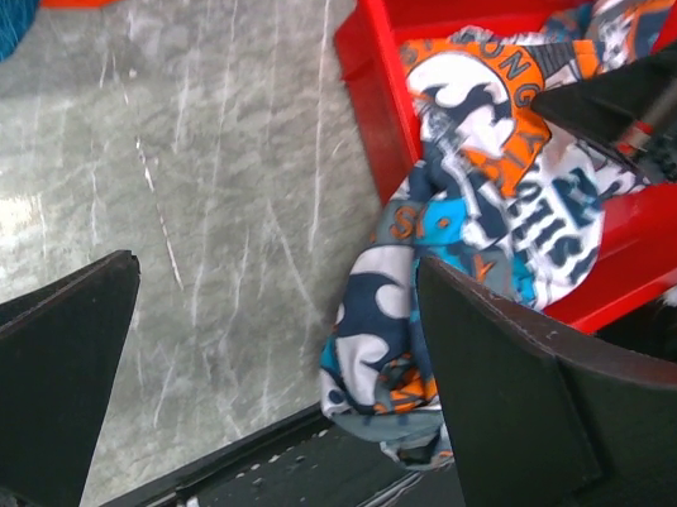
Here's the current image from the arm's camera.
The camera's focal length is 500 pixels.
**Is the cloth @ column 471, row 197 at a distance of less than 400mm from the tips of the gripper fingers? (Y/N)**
Y

